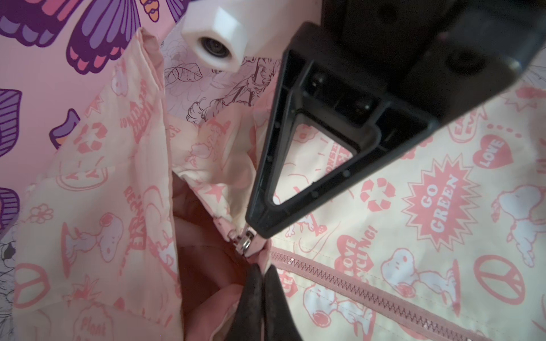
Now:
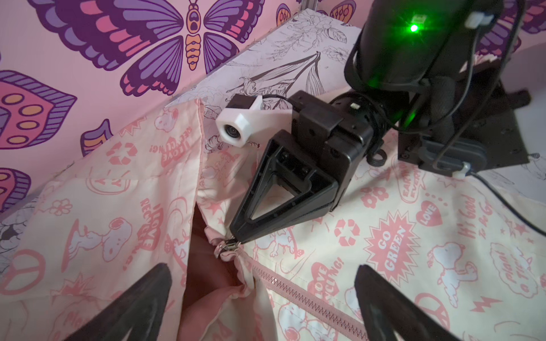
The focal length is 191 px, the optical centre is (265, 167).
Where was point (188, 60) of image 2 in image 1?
[146, 8]
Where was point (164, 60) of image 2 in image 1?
[113, 16]
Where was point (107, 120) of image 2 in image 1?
[72, 110]
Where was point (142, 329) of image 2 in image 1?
on the gripper
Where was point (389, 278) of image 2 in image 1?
[438, 242]
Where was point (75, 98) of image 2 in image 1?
[19, 92]
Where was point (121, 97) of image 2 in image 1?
[77, 78]
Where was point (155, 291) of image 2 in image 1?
on the gripper
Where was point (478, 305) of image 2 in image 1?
out of view
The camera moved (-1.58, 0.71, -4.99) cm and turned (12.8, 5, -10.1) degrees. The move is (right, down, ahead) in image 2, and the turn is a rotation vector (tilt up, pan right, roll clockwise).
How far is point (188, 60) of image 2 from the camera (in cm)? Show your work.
Match in image 1: (146, 8)
Lens distortion: small, but non-square pixels can throw off triangulation
Depth ≈ 33.5 cm
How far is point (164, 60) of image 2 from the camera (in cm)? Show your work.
Match in image 1: (113, 16)
Lens distortion: small, but non-square pixels can throw off triangulation
Depth ≈ 30.1 cm
